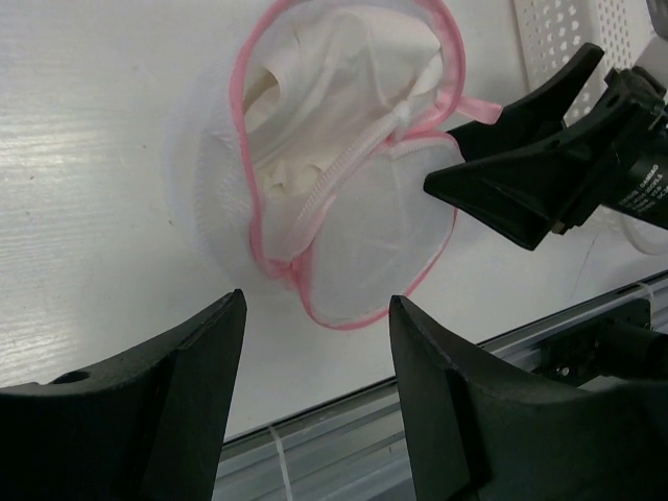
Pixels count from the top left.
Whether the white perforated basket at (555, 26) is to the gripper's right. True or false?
true
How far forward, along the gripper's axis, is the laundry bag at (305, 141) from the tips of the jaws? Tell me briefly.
13 cm more.
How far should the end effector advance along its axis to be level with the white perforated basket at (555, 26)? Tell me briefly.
About 29 cm along the axis.
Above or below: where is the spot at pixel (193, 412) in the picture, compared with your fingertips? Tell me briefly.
The spot at pixel (193, 412) appears below the fingertips in the picture.
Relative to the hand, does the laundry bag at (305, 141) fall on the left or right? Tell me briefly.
From what I can see, left.
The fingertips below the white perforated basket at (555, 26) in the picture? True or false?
True.
